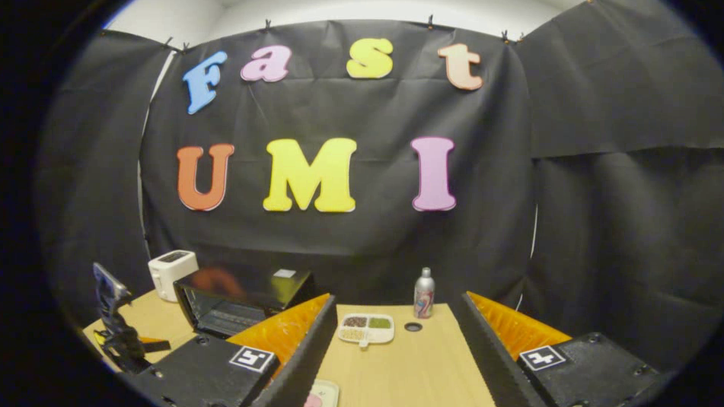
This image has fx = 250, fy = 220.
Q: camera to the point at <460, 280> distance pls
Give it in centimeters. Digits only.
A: 105.2
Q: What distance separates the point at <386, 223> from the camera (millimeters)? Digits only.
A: 1003
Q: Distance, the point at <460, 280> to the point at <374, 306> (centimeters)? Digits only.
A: 44.0
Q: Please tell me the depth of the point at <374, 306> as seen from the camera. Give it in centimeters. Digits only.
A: 93.3
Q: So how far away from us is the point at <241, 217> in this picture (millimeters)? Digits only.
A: 961
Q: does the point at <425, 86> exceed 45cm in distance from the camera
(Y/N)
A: Y.
